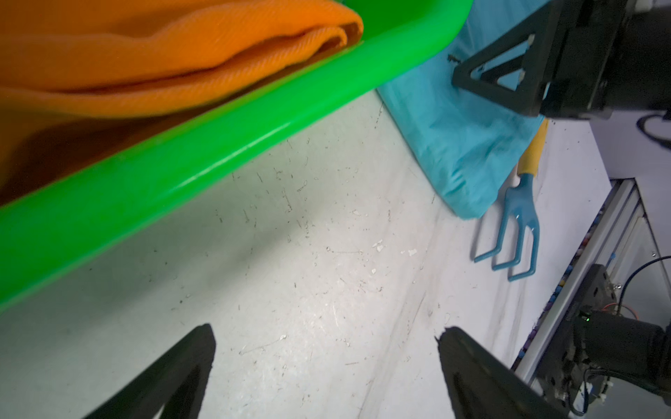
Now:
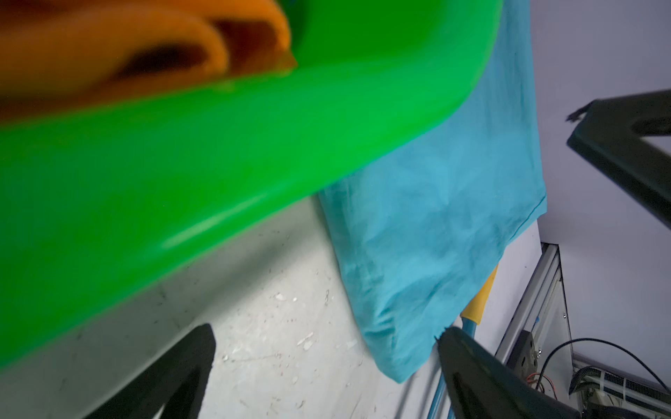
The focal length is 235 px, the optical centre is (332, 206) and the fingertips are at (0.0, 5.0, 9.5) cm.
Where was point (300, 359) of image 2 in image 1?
[375, 257]
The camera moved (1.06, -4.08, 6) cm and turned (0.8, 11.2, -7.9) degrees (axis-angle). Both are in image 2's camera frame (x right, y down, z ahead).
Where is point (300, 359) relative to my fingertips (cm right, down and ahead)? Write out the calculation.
Match in image 1: (375, 257)
Lens distortion: small
Without the rotation = (375, 257) rotated by (-0.8, -11.2, 7.9) degrees = (321, 262)
Shift in y = 262 - 359 = -97 px
Pixels from centre = 262 - 206 = 56 px
Depth = (focal length * move down - pixels from centre * move ahead) / shift = (235 * (-4.08) - 56 * 6) / (-97) = (-958.8 - 336) / (-97) = -1294.8 / (-97) = 13.3 cm
Right of the camera ~ -1.8 cm
Down from the camera ~ 8.1 cm
Offset = (right, down, depth) - fingertips = (-1.8, 8.1, 13.3) - (0.0, 5.0, 9.5) = (-1.8, 3.1, 3.8) cm
Between the fingers? no
